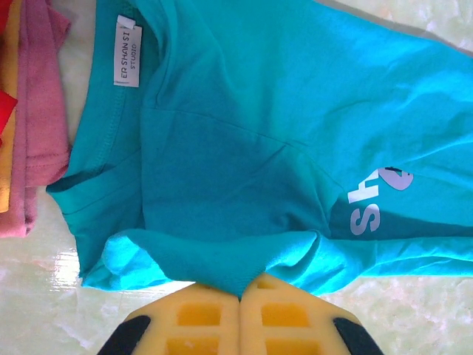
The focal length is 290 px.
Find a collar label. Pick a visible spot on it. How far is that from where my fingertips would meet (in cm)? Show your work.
Where the fingertips would meet: pixel (239, 268), depth ≈ 9.5 cm
Collar label: pixel (127, 52), depth ≈ 19.0 cm
Forward = object depth - fingertip depth = 19.0 - 9.5 = 9.5 cm
Right of the fingertips ≈ -7.3 cm
Down from the fingertips ≈ -11.2 cm
Straight-line distance = sqrt(forward^2 + right^2 + down^2) = sqrt(9.5^2 + (-7.3)^2 + (-11.2)^2) = 16.4 cm
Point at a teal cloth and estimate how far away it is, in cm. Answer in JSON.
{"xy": [244, 285], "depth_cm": 7.8}
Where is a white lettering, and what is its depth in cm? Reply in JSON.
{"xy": [366, 211], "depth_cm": 26.6}
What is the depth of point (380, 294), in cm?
29.2
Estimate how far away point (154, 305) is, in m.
0.069
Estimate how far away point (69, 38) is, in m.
0.183
